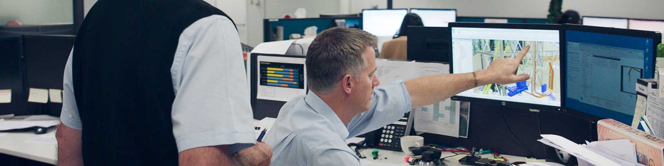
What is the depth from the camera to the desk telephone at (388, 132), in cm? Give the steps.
Edge pixels: (364, 145), (412, 120)
True span across the line of sight ≈ 21.4 cm
Apparent span = √((412 - 364)² + (145 - 120)²) = 54 px
Focal length ≈ 590 px
Distance = focal length · true span / apparent span = 590 · 21.4 / 54 = 233.8 cm
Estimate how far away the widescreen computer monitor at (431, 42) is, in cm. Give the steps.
Edge pixels: (407, 44), (450, 44)
True span across the line of sight ≈ 18.1 cm
Apparent span = 450 - 407 = 43 px
Distance = focal length · true span / apparent span = 590 · 18.1 / 43 = 248.3 cm
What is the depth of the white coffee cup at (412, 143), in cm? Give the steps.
Edge pixels: (400, 144), (423, 144)
True span across the line of sight ≈ 8.9 cm
Apparent span = 423 - 400 = 23 px
Distance = focal length · true span / apparent span = 590 · 8.9 / 23 = 228.3 cm
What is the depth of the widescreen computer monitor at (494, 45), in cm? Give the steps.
Edge pixels: (451, 64), (560, 64)
True span across the line of sight ≈ 37.3 cm
Apparent span = 560 - 451 = 109 px
Distance = focal length · true span / apparent span = 590 · 37.3 / 109 = 201.9 cm
